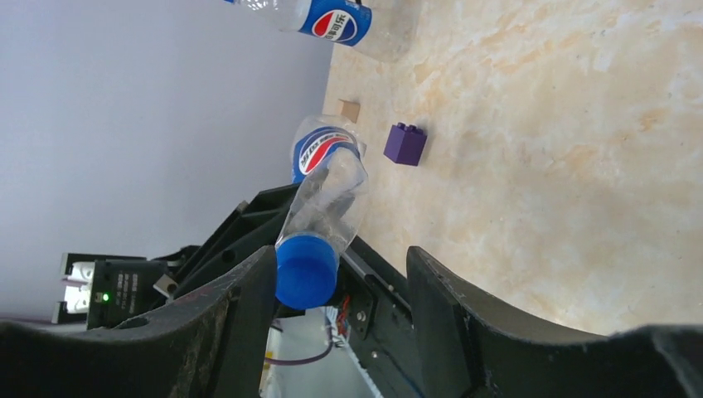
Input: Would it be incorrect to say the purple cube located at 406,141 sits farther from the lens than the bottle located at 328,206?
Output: No.
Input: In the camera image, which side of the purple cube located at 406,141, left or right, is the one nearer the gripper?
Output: Left.
